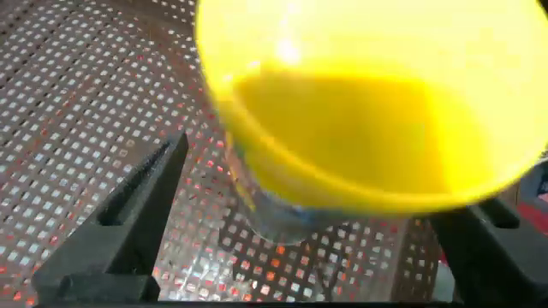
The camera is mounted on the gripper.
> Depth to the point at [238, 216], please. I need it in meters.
roughly 0.255m
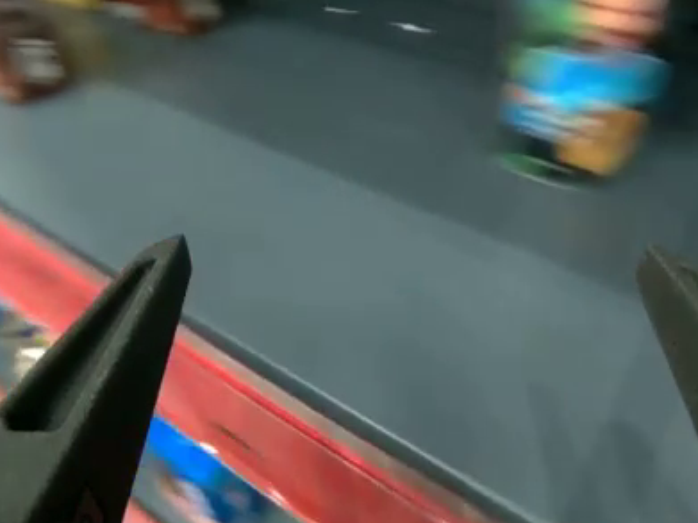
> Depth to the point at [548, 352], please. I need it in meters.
roughly 0.256m
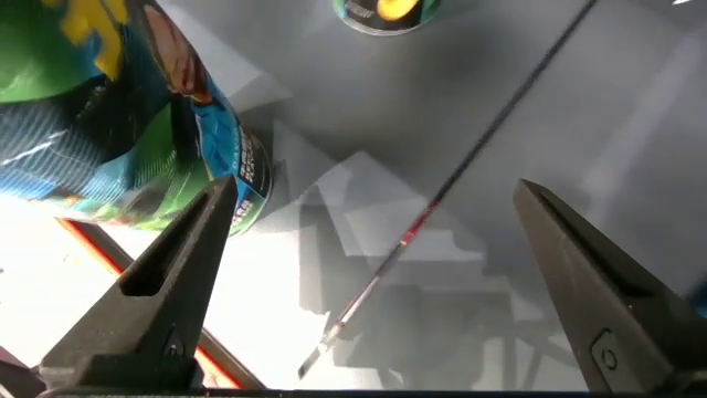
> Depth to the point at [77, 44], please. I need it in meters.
roughly 0.069m
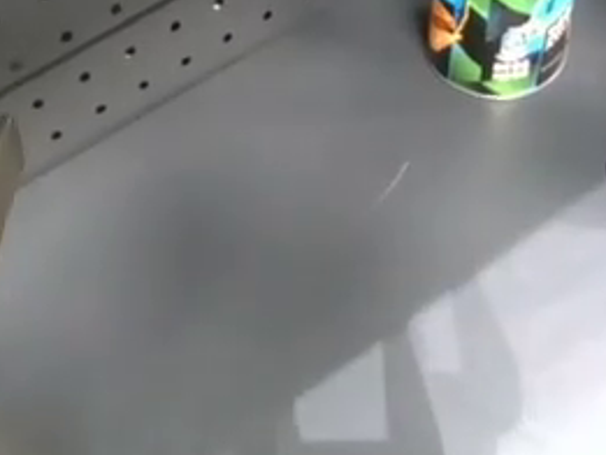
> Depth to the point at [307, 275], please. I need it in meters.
roughly 0.326m
